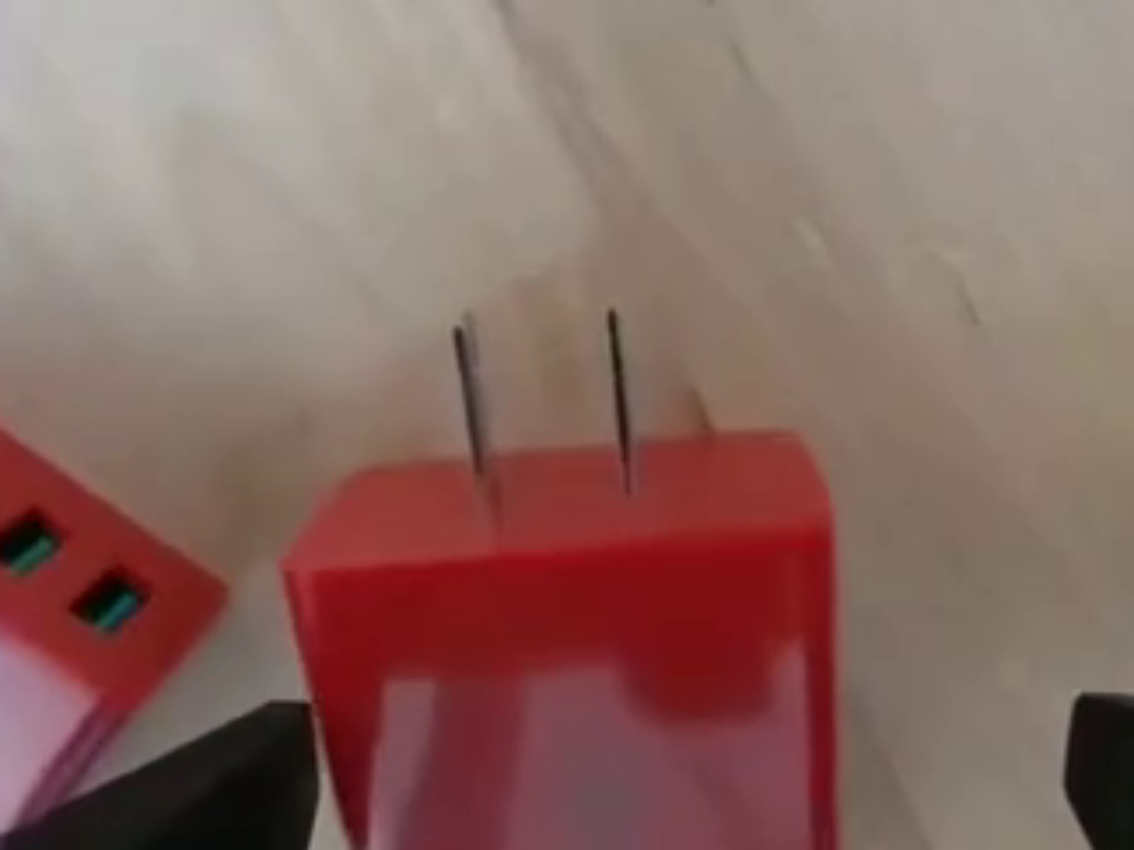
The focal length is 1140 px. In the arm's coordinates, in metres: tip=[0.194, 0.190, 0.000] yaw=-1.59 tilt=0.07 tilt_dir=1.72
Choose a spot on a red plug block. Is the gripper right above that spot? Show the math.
Red plug block: at (575, 739)
Going straight down, the gripper lands at: (711, 754)
Error right in the picture: about -0.012 m
Error up in the picture: about 0.009 m
Picture right, in the arm's axes = (cos(yaw), sin(yaw)) = (cos(-1.59), sin(-1.59)) = (-0.019, -1.000)
Picture up, in the arm's axes = (-sin(yaw), cos(yaw)) = (1.000, -0.019)
Move = error right * picture right + error up * picture up = -0.012 * (-0.019, -1.000) + 0.009 * (1.000, -0.019) = (0.009, 0.012) m
Goal = tip + move = (0.194, 0.190) + (0.009, 0.012) = (0.203, 0.202) m
Distance to move = sqrt(0.009^2 + 0.012^2) = 0.015 m
Lined up (within 0.02 m)? 0.015 < 0.02, so yes
